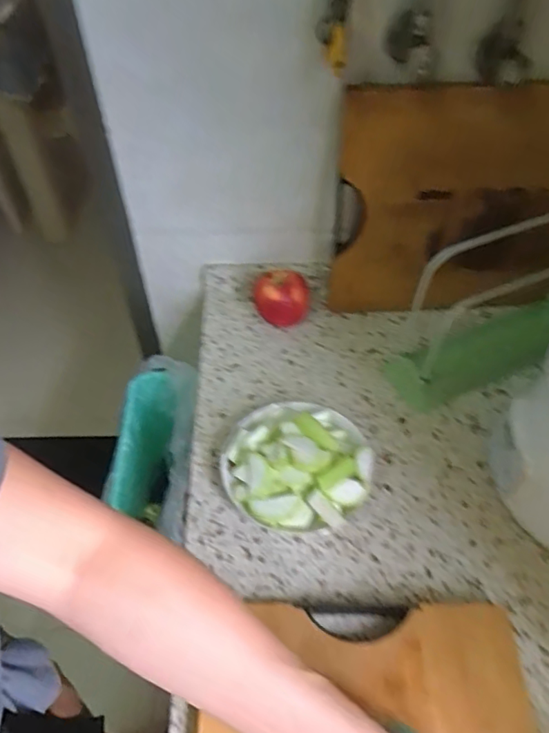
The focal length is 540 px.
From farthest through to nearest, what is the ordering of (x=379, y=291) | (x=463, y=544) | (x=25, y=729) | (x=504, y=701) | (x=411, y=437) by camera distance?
(x=379, y=291), (x=411, y=437), (x=463, y=544), (x=504, y=701), (x=25, y=729)

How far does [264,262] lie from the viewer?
804 millimetres

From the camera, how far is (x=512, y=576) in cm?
55.2

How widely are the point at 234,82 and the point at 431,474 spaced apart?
1.671ft

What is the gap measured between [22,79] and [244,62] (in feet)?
4.531

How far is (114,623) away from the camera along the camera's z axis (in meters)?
0.317

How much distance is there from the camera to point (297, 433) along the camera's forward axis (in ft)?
1.975

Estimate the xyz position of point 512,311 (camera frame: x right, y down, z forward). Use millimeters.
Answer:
(344, -77, 786)

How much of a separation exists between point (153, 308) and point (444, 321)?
45.8 centimetres

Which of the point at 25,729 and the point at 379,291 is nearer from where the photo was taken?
the point at 25,729

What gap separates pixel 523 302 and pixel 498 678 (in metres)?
0.535

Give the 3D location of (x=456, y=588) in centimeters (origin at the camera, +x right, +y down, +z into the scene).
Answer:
(18.8, 23.0, 54.2)

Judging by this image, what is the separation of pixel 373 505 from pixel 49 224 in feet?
6.317

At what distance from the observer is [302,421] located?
61.3 cm

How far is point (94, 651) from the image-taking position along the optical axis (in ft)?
3.610

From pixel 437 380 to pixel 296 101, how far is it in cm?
37.4

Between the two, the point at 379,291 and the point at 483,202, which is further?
the point at 379,291

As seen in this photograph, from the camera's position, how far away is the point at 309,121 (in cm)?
65.0

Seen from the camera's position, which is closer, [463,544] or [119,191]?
[463,544]

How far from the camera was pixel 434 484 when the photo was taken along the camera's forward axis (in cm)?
62.1

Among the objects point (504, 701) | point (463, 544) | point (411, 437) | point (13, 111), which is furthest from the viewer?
point (13, 111)

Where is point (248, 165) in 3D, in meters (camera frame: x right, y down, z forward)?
(-0.032, -0.257, 0.726)

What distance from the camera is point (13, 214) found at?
2.107m
